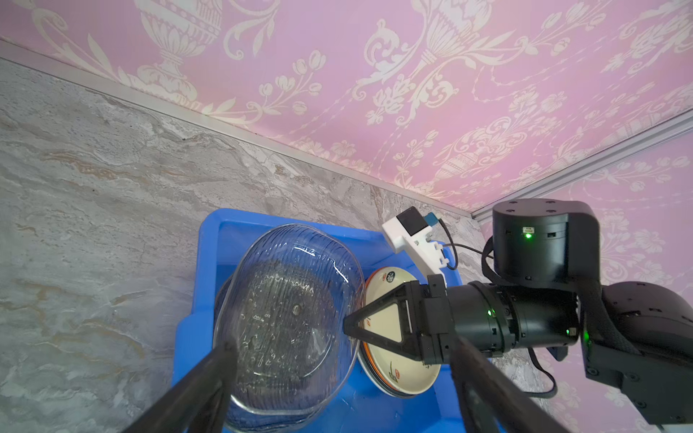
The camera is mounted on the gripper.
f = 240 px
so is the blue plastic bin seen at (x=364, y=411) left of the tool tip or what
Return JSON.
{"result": false}
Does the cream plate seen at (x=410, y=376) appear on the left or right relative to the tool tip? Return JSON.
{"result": "right"}
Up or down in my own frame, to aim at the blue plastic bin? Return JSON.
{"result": "down"}
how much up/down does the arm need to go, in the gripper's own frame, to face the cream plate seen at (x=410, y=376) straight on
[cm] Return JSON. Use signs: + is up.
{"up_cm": -23.3}
